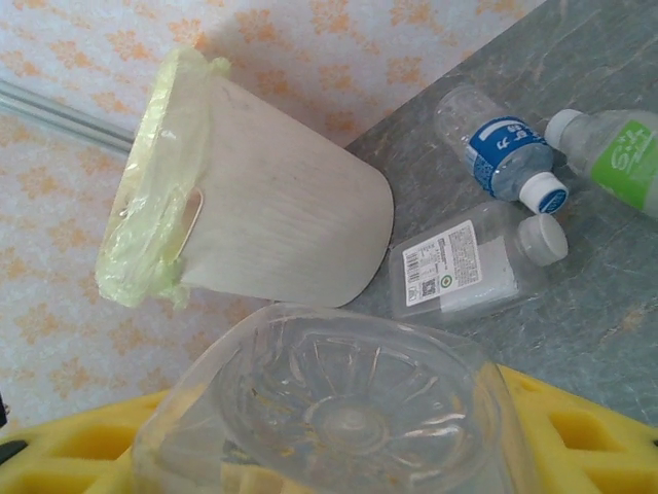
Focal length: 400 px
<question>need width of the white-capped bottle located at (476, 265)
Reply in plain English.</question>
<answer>Probably around 92 mm.</answer>
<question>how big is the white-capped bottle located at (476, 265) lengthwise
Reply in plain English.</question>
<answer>I'd guess 164 mm.</answer>
